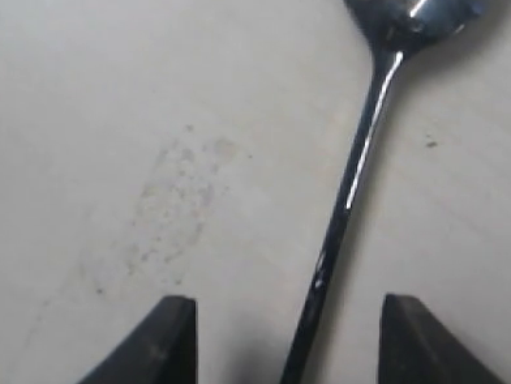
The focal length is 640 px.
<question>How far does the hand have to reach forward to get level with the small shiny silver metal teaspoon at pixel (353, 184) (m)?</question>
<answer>0.027 m</answer>
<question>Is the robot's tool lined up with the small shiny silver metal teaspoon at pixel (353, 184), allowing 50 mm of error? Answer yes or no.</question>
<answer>yes</answer>
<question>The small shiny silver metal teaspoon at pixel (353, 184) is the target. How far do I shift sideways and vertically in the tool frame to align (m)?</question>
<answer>0.014 m right; 0.021 m up</answer>
